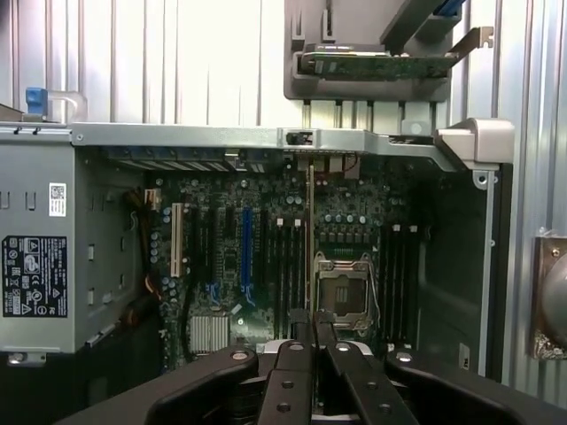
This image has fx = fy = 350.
* **the surface at x=296, y=27 vs the surface at x=54, y=360 closest:** surface at x=54, y=360
* **the surface at x=44, y=250 depth from viewpoint (centimeters):** 27
* **farther item, the surface at x=277, y=249 vs the surface at x=61, y=390:** surface at x=277, y=249
* **direct distance the surface at x=66, y=344–the surface at x=61, y=390 (centimeters):** 4
* **the surface at x=424, y=248 range from camera (centimeters):** 41
* **distance from camera to the surface at x=66, y=344 (centimeters):** 27
* **Euclidean the surface at x=277, y=249–the surface at x=424, y=248 (centimeters):** 17
* **est. distance the surface at x=44, y=250 to the surface at x=296, y=27 (centimeters):** 35
